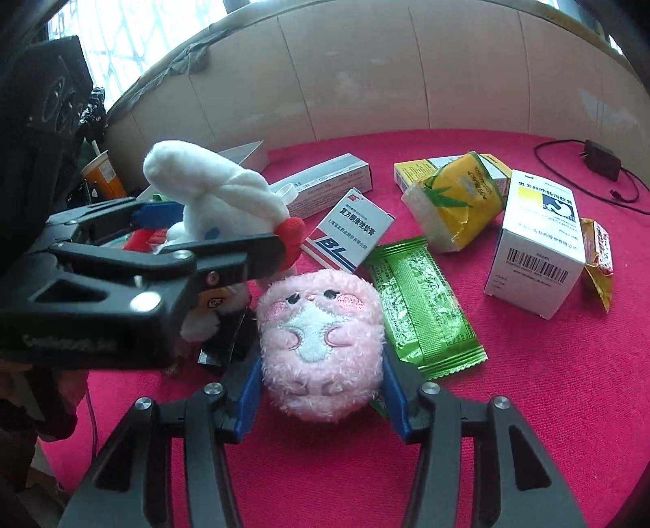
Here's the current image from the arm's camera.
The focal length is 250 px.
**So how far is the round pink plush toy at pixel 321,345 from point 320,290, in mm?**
Roughly 26 mm.

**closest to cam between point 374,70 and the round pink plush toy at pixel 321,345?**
That's the round pink plush toy at pixel 321,345.

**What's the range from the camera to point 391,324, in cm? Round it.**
12 cm or so.

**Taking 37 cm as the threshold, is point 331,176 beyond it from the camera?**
nope

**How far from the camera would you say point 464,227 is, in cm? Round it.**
14 cm or so.

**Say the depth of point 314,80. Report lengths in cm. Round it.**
31 cm.

